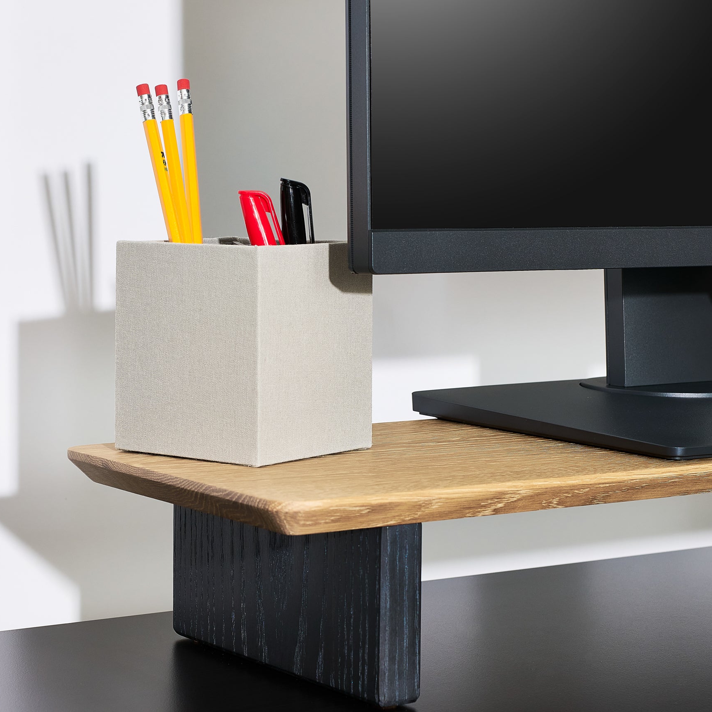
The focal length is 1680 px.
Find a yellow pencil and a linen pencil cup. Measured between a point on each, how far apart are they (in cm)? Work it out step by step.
Yellow pencil: pixel (189, 157), depth: about 80.8 cm
Linen pencil cup: pixel (240, 350), depth: about 75.5 cm
Gap in the image plane: about 9.8 cm
Depth gap = 80.8 - 75.5 = 5.3 cm
Straight-line distance = sqrt(gap in the image plane^2 + depth gap^2) = sqrt(9.8^2 + 5.3^2) = 11.1 cm
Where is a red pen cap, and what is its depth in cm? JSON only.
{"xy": [260, 219], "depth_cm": 79.7}
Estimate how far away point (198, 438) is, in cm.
77.6
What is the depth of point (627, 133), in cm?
86.6
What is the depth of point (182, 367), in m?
0.778
